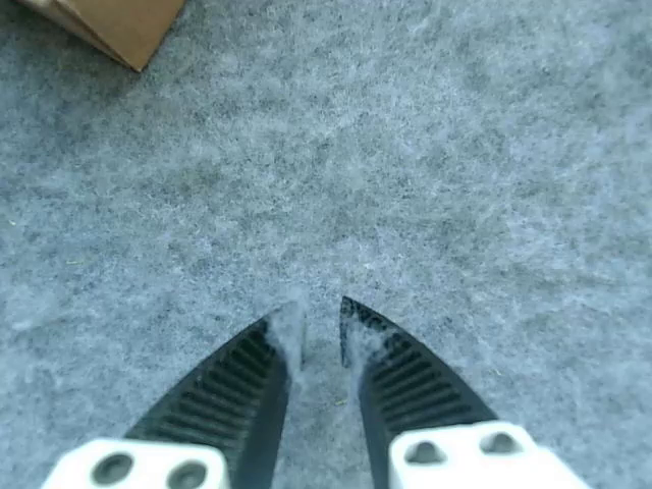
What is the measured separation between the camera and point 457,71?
13.2cm

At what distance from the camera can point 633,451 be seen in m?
0.119

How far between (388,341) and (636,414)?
0.070 meters

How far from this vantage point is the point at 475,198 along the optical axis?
129 millimetres

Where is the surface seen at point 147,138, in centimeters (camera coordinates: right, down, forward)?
(-5.5, -3.2, 14.2)

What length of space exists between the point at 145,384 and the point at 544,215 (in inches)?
4.86

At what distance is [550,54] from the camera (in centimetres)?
12.9

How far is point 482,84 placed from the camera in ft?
0.429

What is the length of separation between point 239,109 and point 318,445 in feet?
0.329

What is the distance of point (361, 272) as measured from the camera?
131 millimetres

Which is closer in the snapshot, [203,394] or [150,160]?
[203,394]

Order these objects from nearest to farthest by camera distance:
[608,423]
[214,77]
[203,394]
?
[203,394]
[608,423]
[214,77]

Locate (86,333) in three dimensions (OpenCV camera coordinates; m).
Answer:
(-0.072, 0.027, 0.139)

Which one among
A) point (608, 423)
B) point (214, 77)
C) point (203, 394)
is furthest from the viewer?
point (214, 77)

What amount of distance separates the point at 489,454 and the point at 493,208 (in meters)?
0.070

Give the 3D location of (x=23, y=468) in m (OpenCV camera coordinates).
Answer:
(-0.091, 0.068, 0.138)

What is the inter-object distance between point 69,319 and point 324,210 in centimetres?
8.4

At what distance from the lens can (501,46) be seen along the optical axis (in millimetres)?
131

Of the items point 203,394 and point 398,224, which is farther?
point 398,224

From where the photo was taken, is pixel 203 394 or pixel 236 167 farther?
pixel 236 167

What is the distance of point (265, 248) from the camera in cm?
13.5

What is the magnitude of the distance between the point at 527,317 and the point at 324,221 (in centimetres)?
6.1

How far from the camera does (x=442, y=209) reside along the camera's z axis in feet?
0.425
